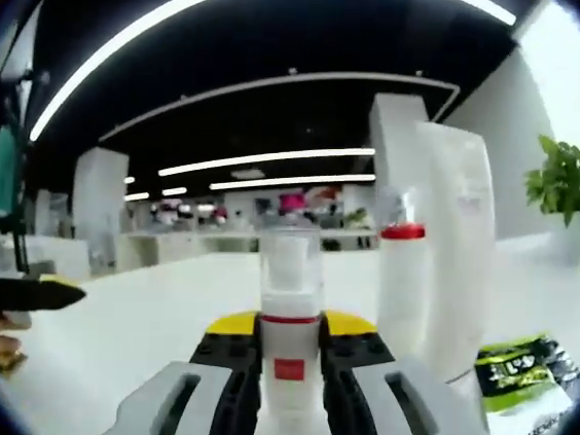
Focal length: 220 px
The image puts pixel (312, 249) at a depth of ten centimetres.
The nearer to the camera, of pixel (221, 258) and pixel (404, 148), is pixel (221, 258).
The scene depth at pixel (376, 289) is forty centimetres.
Weighing pixel (307, 32) against pixel (429, 135) for camera distance, the nearer is pixel (429, 135).
The segment joining pixel (221, 258) and pixel (429, 135) has a length of eighty-nine centimetres.
Pixel (343, 290) is at a depth of forty-two centimetres.
